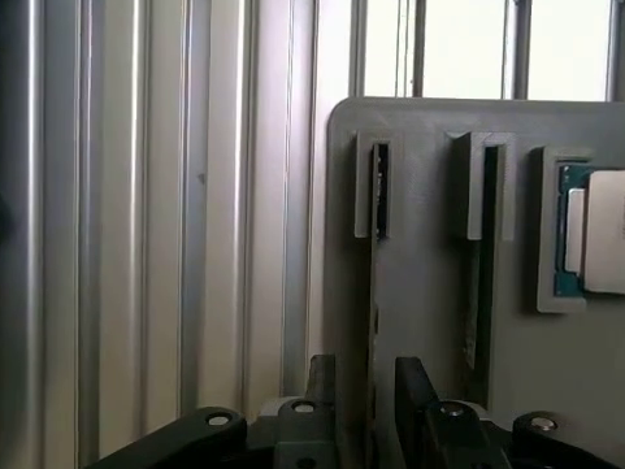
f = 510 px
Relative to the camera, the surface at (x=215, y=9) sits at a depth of 19cm.
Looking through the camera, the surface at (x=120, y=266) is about 20cm away.
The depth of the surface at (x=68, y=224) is 20cm.
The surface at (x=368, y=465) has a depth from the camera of 19cm.
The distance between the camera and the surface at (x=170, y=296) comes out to 20cm.
